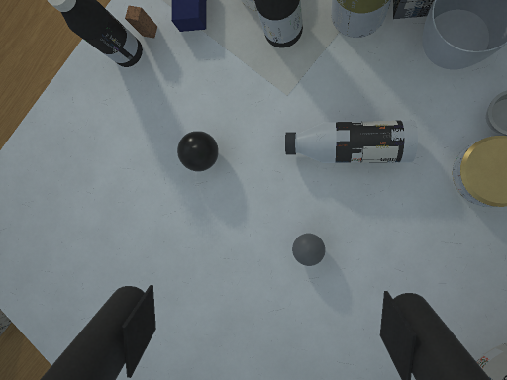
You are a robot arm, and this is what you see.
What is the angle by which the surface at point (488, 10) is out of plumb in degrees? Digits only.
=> 11
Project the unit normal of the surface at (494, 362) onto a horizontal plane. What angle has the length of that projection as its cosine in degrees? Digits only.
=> 9
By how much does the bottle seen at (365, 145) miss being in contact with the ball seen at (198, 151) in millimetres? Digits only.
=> 94
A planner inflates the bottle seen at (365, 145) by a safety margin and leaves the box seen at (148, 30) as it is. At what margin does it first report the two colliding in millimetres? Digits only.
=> 261
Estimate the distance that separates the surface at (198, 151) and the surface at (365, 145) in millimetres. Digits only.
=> 212
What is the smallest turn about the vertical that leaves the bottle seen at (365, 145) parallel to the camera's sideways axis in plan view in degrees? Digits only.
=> 1
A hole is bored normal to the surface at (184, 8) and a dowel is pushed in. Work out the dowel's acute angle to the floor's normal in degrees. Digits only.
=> 0
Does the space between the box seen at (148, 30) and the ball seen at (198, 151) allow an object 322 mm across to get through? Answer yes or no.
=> no
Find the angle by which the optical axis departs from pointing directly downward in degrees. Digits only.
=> 11
